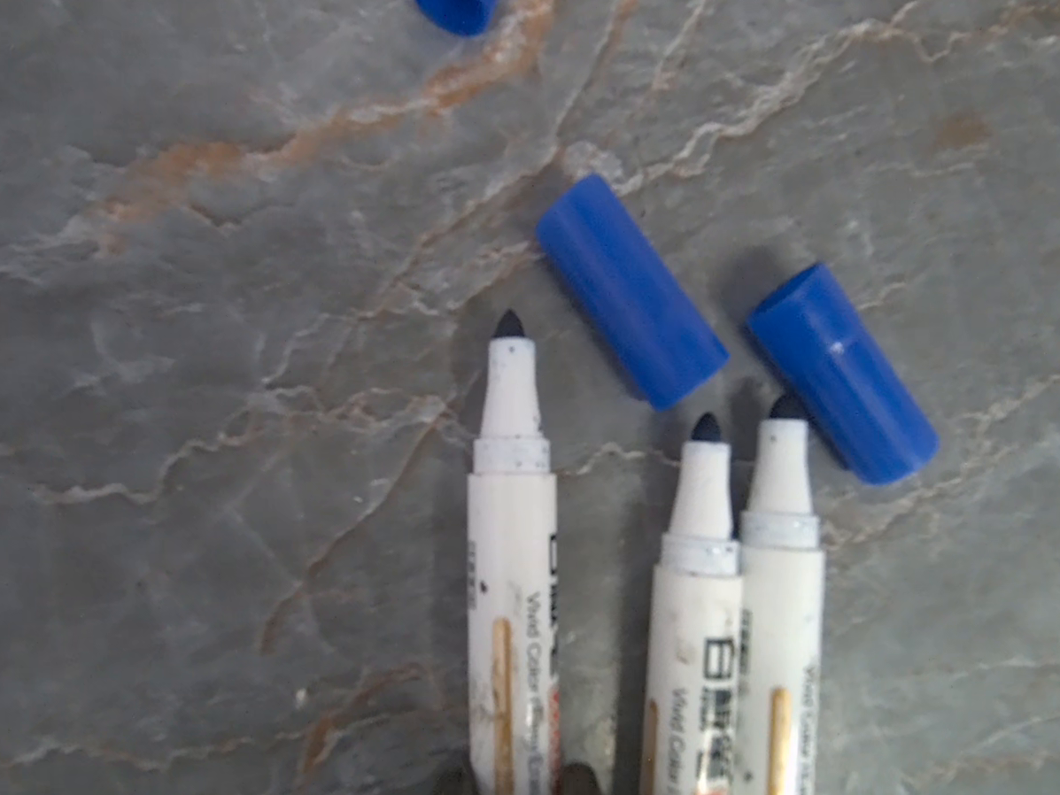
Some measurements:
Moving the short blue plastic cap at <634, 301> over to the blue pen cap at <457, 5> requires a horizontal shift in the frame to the left.
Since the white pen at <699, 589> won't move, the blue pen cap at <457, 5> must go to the right in the image to meet it.
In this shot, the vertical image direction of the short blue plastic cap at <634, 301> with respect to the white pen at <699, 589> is up.
